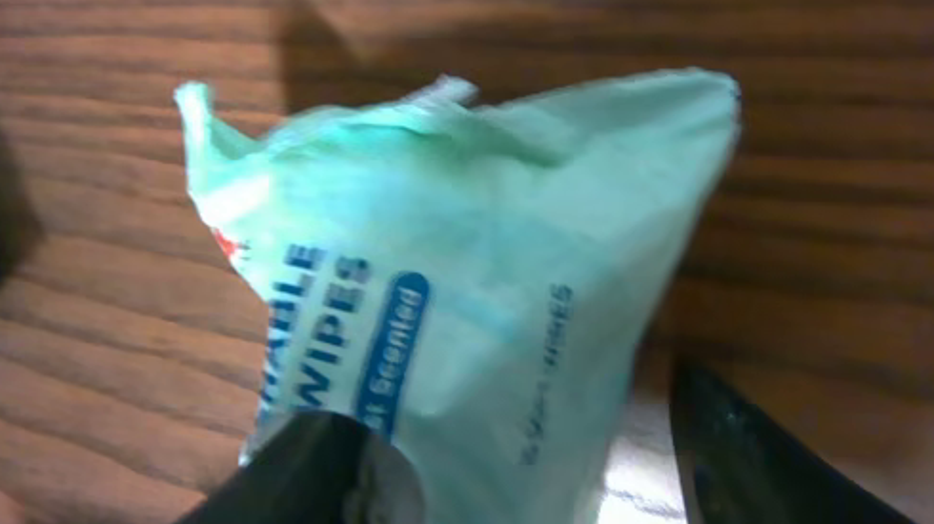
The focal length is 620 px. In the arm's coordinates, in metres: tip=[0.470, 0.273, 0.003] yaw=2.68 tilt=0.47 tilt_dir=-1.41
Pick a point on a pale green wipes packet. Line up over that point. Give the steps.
Pale green wipes packet: pixel (473, 275)
Where the gripper would land: (505, 422)
Offset right in the image ≈ 0.001 m
Offset up in the image ≈ 0.026 m
Image right, in the arm's axes = (cos(yaw), sin(yaw)) = (cos(2.68), sin(2.68)) = (-0.895, 0.445)
Image up, in the arm's axes = (-sin(yaw), cos(yaw)) = (-0.445, -0.895)
Move = offset right × image right + offset up × image up = 0.001 × (-0.895, 0.445) + 0.026 × (-0.445, -0.895) = (-0.012, -0.023) m
New position = tip + move = (0.470, 0.273) + (-0.012, -0.023) = (0.458, 0.250) m
Distance to move = √((-0.012)² + (-0.023)²) = 0.026 m
Lined up to begin with (within 0.02 m)? 0.026 ≥ 0.02, so no
